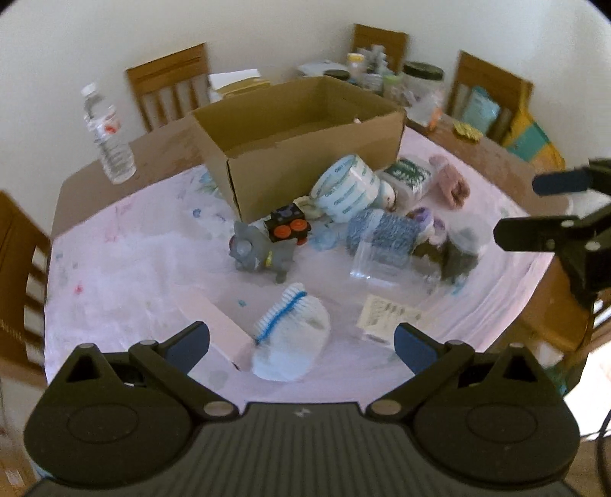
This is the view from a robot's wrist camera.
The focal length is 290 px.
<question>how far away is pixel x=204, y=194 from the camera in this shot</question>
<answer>About 0.433 m</answer>
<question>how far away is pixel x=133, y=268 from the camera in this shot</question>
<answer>About 0.339 m</answer>
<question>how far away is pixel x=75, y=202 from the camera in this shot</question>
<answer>About 0.467 m</answer>
